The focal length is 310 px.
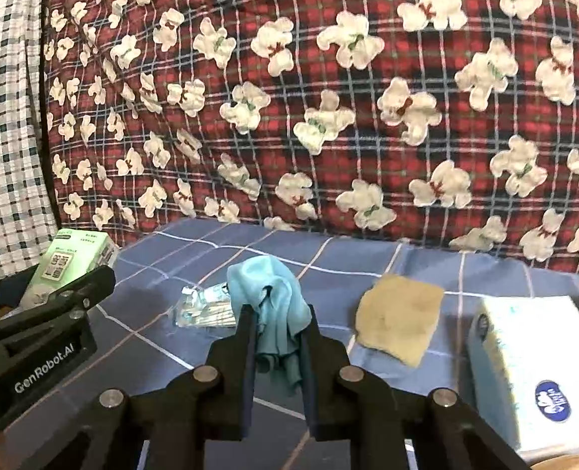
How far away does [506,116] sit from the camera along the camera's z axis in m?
0.257

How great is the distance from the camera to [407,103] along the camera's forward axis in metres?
0.297

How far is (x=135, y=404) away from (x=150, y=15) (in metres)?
0.548

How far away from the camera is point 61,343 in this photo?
0.287 feet

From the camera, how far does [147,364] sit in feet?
0.704

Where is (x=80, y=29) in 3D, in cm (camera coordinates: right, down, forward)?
(-46.2, -46.5, 45.4)

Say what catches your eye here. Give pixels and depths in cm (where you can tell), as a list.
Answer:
- white tissue box [546,371]
- teal cloth [271,306]: 11.0 cm
- clear plastic packet [203,308]
- tan cloth [401,321]: 20.5 cm
- red bear-print quilt [346,65]: 30.4 cm

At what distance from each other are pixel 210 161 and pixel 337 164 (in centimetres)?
20.9

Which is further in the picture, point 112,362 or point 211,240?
point 211,240

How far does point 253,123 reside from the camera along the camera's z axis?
0.384 m

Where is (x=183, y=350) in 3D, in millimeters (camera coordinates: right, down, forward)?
(-87, 96, 232)

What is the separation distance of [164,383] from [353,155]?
30.8 cm

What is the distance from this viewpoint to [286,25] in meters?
0.311

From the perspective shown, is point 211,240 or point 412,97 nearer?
point 412,97

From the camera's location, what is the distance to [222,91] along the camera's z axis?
1.265 feet

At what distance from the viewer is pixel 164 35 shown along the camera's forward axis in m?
0.382

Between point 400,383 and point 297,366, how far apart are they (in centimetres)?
13.0
